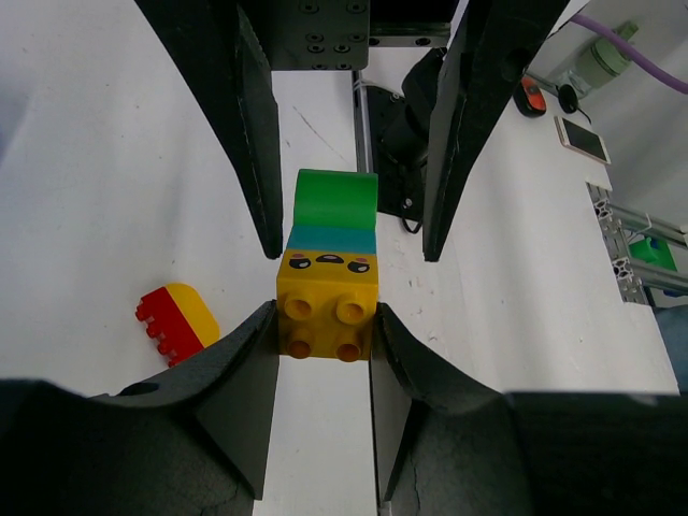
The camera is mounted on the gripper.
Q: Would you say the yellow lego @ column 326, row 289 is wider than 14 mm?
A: yep
